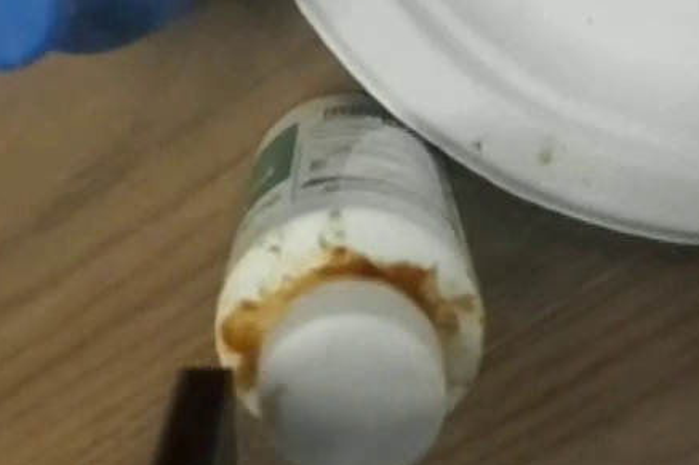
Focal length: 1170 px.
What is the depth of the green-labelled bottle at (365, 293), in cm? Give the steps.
True size ≈ 4.0 cm
Edges: (229, 257), (485, 326)
Size in pixels = sqrt((485 - 229)^2 + (326 - 257)^2) = 265 px
Depth = focal length * true size / size in pixels = 1170 * 4.0 / 265 = 17.7 cm
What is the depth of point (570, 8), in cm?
23.2
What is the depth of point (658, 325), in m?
0.260
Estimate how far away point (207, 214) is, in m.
0.252
